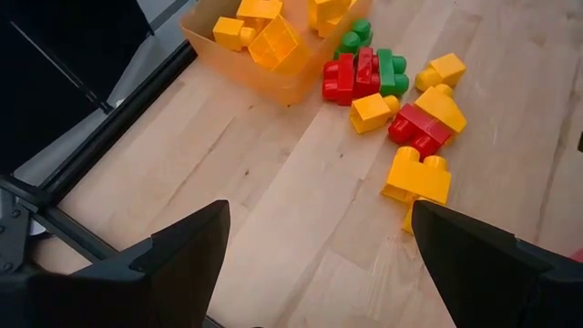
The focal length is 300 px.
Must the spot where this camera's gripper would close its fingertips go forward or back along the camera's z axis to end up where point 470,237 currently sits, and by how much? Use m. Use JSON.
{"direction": "back", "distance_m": 0.034}

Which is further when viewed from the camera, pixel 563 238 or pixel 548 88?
pixel 548 88

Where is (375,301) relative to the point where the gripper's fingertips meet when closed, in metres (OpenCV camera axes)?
(0.070, 0.112, 0.178)

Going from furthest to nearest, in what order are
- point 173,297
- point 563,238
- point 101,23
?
point 101,23 → point 563,238 → point 173,297

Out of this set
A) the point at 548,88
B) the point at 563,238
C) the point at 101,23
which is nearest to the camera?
the point at 563,238

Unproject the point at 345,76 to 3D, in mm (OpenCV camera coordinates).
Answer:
(66, -115, 374)

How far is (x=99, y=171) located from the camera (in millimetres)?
361

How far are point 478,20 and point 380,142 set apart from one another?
27.4 cm

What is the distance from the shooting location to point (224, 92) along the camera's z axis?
40.3 cm

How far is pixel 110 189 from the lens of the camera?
0.35 metres

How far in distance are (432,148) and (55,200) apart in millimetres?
444

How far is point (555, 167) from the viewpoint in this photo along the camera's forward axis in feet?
1.12

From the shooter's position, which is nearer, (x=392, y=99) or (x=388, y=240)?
(x=388, y=240)

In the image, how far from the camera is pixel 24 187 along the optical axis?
0.33 m

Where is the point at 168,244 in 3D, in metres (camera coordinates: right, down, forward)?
(-0.030, 0.019, 0.071)

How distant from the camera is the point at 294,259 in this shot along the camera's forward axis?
0.31 m

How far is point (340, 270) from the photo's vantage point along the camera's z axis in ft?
0.99

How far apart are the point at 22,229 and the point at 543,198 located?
57.3cm

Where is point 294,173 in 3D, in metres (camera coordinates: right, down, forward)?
(0.001, 0.008, 0.349)

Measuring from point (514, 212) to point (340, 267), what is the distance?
0.20 m

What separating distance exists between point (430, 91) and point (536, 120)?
0.483 feet

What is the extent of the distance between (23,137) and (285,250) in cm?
136.4

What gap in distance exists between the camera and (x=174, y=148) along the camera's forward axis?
1.214 ft

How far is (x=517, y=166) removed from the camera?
0.34m

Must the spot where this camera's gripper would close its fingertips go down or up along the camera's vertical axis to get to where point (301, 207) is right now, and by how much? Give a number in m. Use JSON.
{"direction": "down", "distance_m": 0.026}

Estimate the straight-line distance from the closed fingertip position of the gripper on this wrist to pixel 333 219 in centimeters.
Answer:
22.0

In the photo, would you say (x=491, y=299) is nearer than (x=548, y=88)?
Yes
